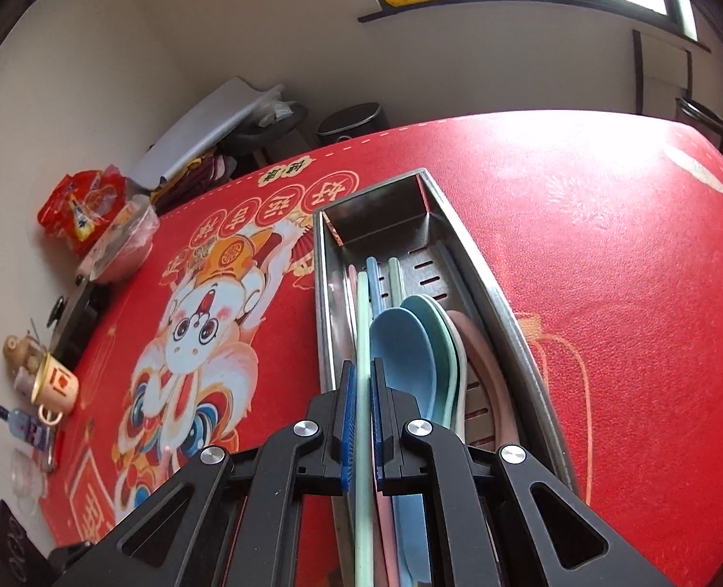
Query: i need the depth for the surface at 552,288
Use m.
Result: 0.163 m.
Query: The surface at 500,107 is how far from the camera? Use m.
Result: 0.852 m.
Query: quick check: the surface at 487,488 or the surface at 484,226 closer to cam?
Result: The surface at 487,488.
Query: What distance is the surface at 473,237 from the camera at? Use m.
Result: 0.212 m.
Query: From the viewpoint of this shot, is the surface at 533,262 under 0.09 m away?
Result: No.
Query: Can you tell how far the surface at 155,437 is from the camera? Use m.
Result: 0.206 m.
